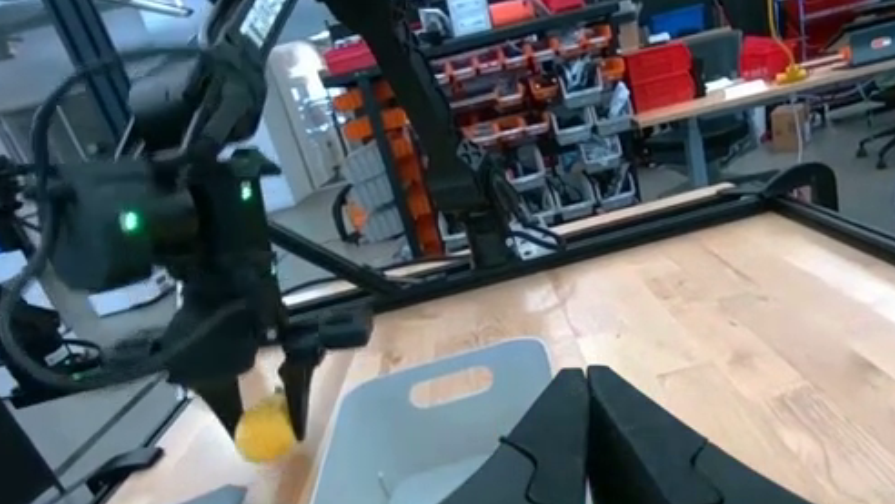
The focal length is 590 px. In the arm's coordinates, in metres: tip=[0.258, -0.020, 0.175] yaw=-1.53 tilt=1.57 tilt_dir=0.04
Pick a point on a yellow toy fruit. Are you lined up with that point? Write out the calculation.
Yellow toy fruit: at (264, 435)
Where the gripper would land if lowered vertically: below the image
Gap right in the image ~ -0.248 m
Gap up in the image ~ 0.281 m
Image right, in the arm's axes = (cos(yaw), sin(yaw)) = (cos(-1.53), sin(-1.53)) = (0.041, -0.999)
Image up, in the arm's axes = (-sin(yaw), cos(yaw)) = (0.999, 0.041)
Move = gap right * image right + gap up * image up = -0.248 * (0.041, -0.999) + 0.281 * (0.999, 0.041) = (0.271, 0.259) m
Goal = tip + move = (0.258, -0.020) + (0.271, 0.259) = (0.529, 0.239) m
Distance to move = sqrt(0.271**2 + 0.259**2) = 0.375 m
Lined up (within 0.02 m)? 0.375 >= 0.02, so no
